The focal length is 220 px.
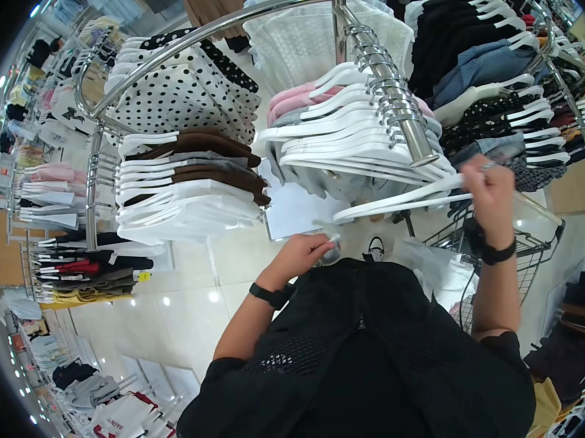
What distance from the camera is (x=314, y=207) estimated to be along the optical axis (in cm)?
128.6

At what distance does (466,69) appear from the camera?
0.338 metres

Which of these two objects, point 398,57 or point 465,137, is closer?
point 398,57

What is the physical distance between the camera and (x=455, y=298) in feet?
1.729

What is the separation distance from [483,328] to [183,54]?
33.43 inches

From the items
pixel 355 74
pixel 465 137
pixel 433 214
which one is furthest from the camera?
pixel 433 214

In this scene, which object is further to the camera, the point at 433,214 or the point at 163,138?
the point at 433,214

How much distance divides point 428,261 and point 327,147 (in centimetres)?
50.4

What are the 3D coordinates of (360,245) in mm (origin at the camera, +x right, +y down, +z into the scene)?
(434, 169, 1382)

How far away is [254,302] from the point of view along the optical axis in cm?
42.5

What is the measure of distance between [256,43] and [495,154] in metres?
0.649

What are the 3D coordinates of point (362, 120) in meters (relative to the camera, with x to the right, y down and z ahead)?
(0.108, -0.155, 0.317)

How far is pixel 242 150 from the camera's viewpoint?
0.642 metres

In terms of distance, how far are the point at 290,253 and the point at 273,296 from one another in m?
0.102

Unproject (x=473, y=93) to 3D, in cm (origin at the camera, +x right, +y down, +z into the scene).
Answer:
(45.6, -32.4, 36.0)

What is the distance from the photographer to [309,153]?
40.1 cm

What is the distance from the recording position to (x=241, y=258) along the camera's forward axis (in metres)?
1.643

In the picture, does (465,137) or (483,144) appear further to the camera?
(465,137)

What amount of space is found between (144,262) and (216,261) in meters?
0.557

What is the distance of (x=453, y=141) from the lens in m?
0.479

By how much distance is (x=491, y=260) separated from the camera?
0.242m

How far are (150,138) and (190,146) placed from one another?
113 mm

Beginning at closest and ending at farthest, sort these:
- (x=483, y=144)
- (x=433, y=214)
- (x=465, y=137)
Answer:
(x=483, y=144), (x=465, y=137), (x=433, y=214)
